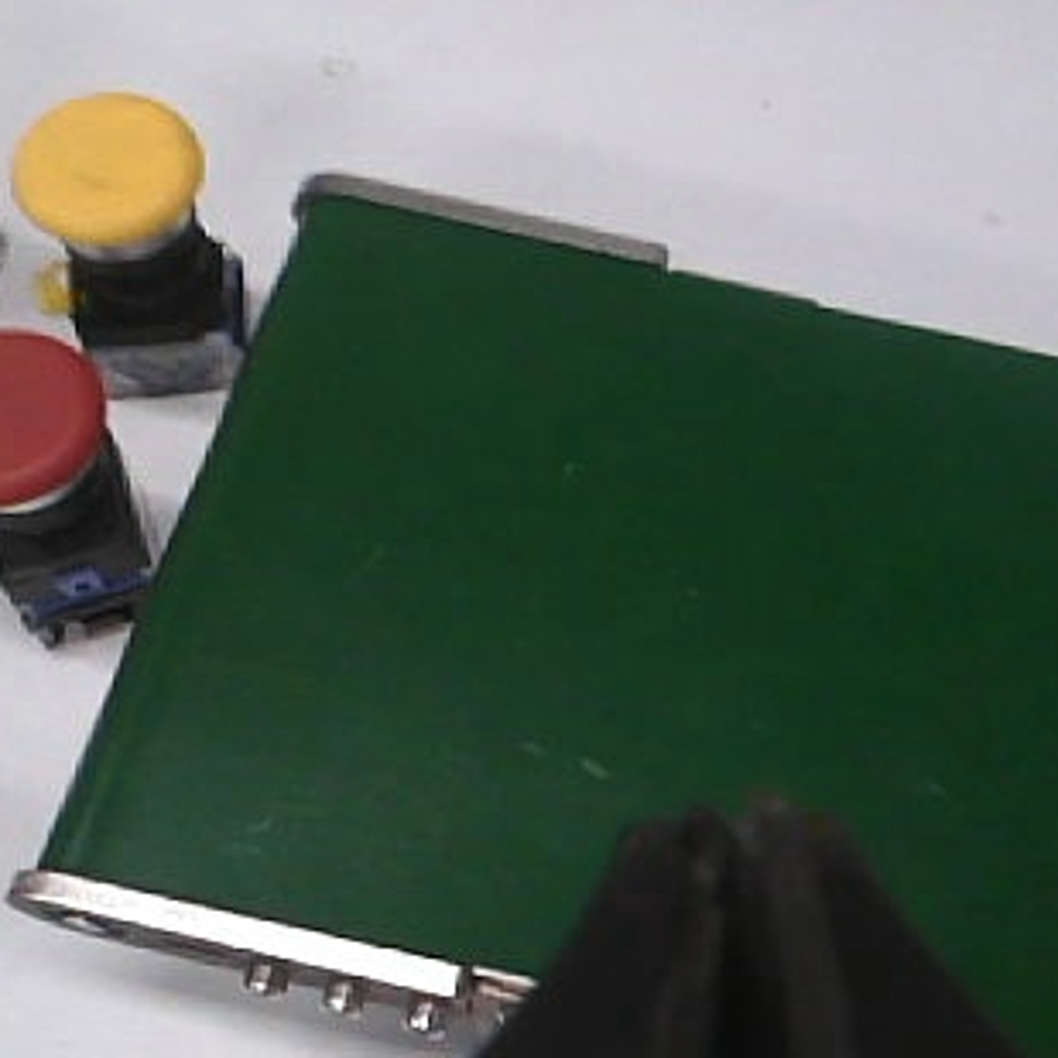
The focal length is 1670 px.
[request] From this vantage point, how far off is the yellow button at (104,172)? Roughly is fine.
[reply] Around 14 inches
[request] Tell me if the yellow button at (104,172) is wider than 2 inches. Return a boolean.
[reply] False
